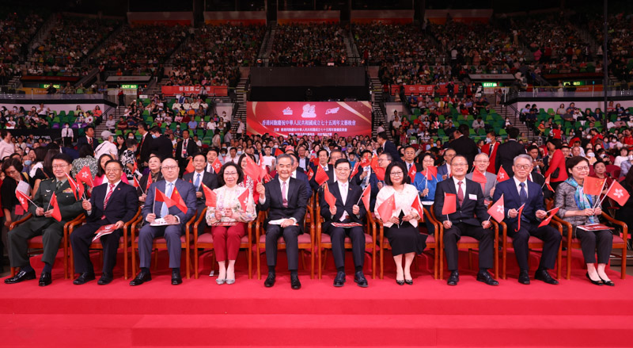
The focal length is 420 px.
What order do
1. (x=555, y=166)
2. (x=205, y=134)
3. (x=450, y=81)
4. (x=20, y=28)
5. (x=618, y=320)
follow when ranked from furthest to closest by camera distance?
(x=20, y=28) > (x=450, y=81) > (x=205, y=134) > (x=555, y=166) > (x=618, y=320)

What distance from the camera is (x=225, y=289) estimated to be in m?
3.45

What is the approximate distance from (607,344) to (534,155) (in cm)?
386

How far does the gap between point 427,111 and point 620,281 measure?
406 inches

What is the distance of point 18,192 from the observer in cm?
388

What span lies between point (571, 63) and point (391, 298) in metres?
17.6

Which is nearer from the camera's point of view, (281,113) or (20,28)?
(281,113)

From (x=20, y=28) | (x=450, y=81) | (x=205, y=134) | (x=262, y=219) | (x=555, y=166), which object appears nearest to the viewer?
(x=262, y=219)

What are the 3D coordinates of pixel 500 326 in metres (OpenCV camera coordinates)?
(1.33, 1.10, 3.00)

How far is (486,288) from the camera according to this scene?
3.46 metres

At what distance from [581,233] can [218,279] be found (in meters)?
3.22

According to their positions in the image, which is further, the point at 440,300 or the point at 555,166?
the point at 555,166

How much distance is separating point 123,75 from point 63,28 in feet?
24.2

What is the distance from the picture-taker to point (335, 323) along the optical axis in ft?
10.0

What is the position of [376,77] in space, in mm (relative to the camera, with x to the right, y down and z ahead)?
(2580, -4168, 17969)

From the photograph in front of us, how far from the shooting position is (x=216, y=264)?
4.10m

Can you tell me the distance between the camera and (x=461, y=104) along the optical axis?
13633mm

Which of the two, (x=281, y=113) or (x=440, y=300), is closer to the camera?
(x=440, y=300)

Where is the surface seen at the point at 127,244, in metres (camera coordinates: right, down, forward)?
(-1.73, 0.64, 3.81)

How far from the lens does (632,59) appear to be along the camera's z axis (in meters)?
15.5

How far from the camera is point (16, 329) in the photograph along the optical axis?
3.05 m

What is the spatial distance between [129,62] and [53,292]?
57.9ft

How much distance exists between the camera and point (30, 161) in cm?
680
